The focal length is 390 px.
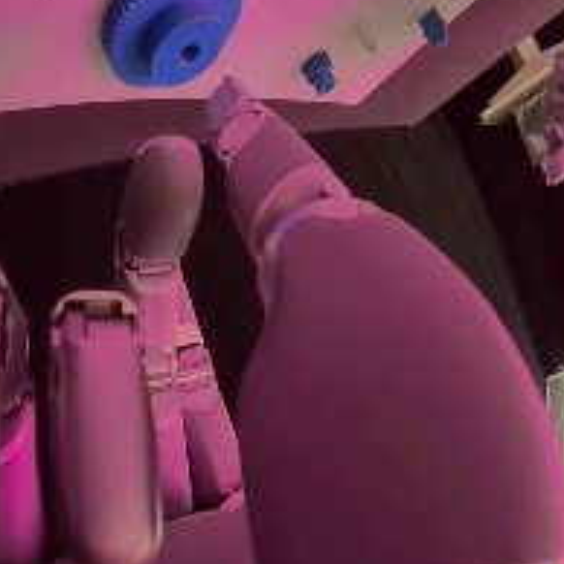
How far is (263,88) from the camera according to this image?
0.264 meters

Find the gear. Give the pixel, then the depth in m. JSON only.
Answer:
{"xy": [172, 15], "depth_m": 0.131}

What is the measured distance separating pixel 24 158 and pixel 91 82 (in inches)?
2.15

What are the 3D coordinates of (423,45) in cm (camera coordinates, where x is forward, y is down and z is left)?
(36.6, -19.6, -14.9)

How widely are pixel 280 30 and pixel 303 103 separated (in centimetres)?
14.4

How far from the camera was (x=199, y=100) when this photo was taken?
0.240 m

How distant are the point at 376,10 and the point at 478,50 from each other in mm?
352

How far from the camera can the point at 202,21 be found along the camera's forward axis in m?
0.137

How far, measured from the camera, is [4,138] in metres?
0.151

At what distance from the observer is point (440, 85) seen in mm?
572

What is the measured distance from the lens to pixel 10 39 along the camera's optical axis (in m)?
0.108

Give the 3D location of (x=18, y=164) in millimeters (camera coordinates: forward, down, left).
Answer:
(175, -50, 139)

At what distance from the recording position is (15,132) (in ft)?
0.502

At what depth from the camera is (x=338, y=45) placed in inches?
10.51
